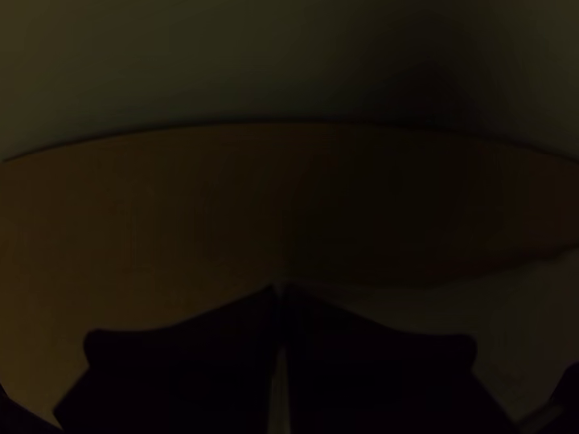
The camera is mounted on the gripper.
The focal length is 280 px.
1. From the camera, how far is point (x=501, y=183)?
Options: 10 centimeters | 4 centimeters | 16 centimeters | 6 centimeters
16 centimeters
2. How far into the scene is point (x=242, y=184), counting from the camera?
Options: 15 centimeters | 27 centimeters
15 centimeters
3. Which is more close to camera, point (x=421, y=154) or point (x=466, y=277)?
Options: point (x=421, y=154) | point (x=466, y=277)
point (x=466, y=277)
